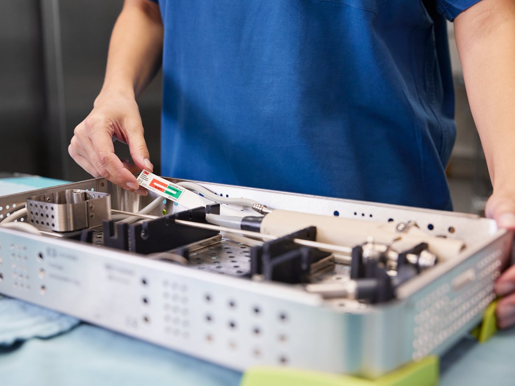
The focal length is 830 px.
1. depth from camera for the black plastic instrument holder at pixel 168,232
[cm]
About 90.1 cm.
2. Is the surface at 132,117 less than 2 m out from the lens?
Yes.
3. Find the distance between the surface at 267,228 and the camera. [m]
Around 0.919 m.
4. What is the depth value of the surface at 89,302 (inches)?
That's 31.5 in.
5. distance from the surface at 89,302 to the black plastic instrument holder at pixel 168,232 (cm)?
Around 13.8 cm.
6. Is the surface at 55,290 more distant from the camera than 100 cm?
No.
